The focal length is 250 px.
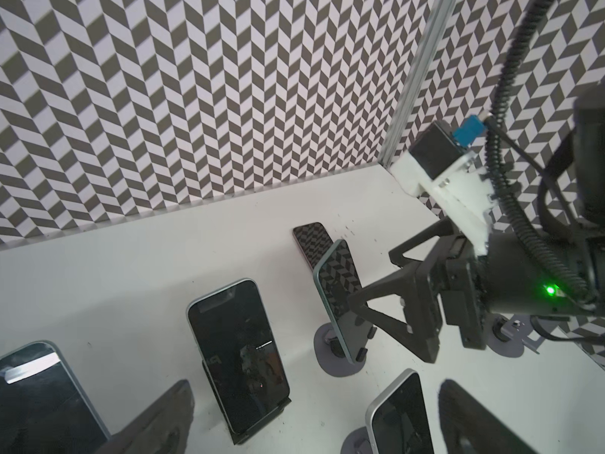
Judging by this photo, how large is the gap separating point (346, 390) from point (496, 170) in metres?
0.321

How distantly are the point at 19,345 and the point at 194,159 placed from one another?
371 millimetres

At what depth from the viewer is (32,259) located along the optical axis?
42.3 centimetres

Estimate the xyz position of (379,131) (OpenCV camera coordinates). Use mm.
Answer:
(227, -255, 750)

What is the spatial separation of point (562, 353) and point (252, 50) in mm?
756

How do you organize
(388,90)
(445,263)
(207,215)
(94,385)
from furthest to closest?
(388,90) > (207,215) > (94,385) > (445,263)

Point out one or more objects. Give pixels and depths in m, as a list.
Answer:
- phone stand (324,359): 0.376 m

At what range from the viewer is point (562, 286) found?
0.472 feet

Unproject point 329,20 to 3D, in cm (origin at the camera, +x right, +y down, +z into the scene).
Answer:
(5.1, -35.2, 49.5)

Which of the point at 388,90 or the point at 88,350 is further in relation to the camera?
the point at 388,90

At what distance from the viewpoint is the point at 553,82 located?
1.547 feet

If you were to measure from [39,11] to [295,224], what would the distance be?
1.457ft

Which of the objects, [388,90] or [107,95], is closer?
[107,95]

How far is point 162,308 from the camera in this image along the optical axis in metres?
0.396

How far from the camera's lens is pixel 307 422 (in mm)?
318

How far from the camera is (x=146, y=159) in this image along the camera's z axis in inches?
19.20

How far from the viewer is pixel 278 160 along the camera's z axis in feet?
2.095

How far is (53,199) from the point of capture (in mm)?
451
